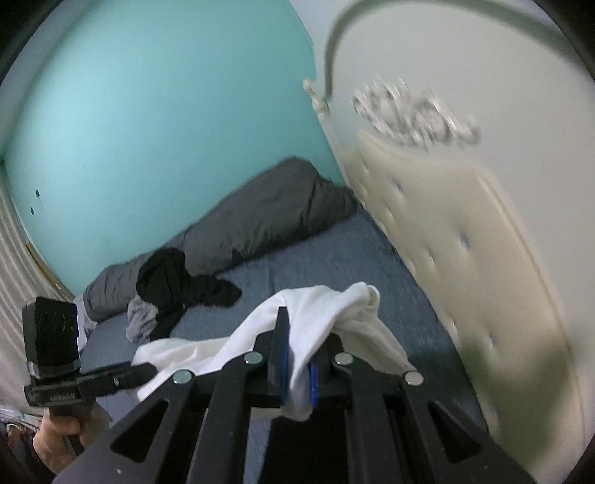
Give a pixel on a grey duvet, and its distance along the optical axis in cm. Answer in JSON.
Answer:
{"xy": [260, 219], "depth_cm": 83.6}

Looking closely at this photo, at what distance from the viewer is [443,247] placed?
30.8 cm

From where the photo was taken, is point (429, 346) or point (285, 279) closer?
point (429, 346)

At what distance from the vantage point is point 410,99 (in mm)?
224

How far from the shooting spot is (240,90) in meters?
0.744

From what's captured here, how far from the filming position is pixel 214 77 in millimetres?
689

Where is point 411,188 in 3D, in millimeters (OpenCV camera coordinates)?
(192, -115, 347)

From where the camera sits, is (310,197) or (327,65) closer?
(327,65)

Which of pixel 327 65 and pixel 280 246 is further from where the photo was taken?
pixel 280 246

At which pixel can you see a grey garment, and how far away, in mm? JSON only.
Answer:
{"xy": [141, 316], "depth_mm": 838}

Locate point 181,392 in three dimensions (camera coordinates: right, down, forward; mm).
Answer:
(-39, 45, 59)

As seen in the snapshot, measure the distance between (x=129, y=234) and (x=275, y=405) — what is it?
4.770 ft

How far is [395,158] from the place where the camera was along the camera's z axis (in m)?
0.360

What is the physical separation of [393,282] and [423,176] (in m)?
0.323

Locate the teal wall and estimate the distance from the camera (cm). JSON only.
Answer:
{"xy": [149, 111], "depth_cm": 73.1}

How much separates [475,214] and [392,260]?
40.6cm

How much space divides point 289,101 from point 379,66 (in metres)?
0.678

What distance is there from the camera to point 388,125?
0.326m

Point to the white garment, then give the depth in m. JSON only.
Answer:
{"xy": [327, 316], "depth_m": 0.101}

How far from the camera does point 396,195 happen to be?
17.32 inches

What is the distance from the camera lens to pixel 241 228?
0.868m
